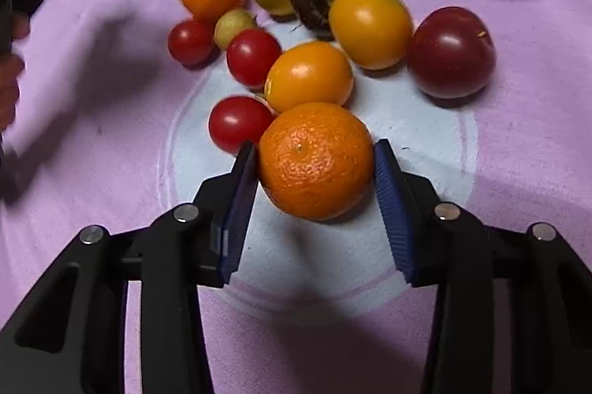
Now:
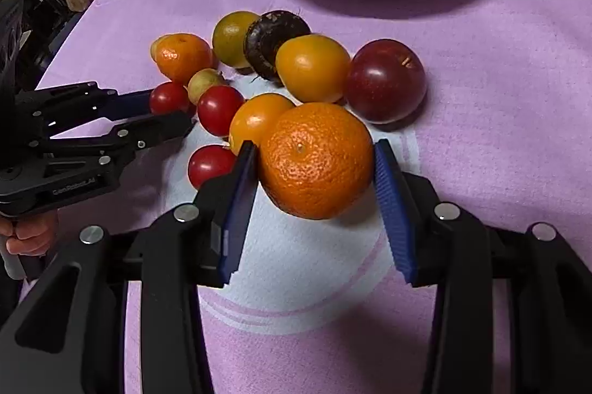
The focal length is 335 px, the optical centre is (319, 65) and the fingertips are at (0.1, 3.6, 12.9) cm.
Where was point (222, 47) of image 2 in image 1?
out of view
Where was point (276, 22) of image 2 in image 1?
out of view
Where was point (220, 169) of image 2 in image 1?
[249, 126]
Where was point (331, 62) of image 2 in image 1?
[396, 21]
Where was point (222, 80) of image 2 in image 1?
[257, 25]
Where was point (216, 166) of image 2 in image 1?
[245, 121]
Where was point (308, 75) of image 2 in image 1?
[369, 30]
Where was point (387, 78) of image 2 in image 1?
[462, 48]
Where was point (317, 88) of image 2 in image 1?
[376, 47]
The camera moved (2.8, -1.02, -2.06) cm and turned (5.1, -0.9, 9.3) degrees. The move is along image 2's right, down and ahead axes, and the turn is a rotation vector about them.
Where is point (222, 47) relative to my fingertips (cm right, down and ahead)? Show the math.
Same point in image 1: out of view, so can't triangulate
Depth ≈ 21.4 cm
Right of the camera = (x - centre x) × depth / focal length = (222 - 319) × 21.4 / 335 = -6.2 cm
Down from the camera = (y - centre y) × depth / focal length = (47 - 65) × 21.4 / 335 = -1.1 cm
Offset = (right, down, depth) - fingertips = (-6.2, -1.1, 21.4) - (0.1, 3.6, 12.9) = (-6.3, -4.7, 8.5) cm
Between the fingers? no
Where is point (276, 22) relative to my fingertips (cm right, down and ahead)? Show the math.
Same point in image 1: out of view, so can't triangulate
Depth ≈ 19.5 cm
Right of the camera = (x - centre x) × depth / focal length = (276 - 319) × 19.5 / 335 = -2.5 cm
Down from the camera = (y - centre y) × depth / focal length = (22 - 65) × 19.5 / 335 = -2.5 cm
Offset = (right, down, depth) - fingertips = (-2.5, -2.5, 19.5) - (0.1, 3.6, 12.9) = (-2.6, -6.1, 6.6) cm
Between the fingers? no
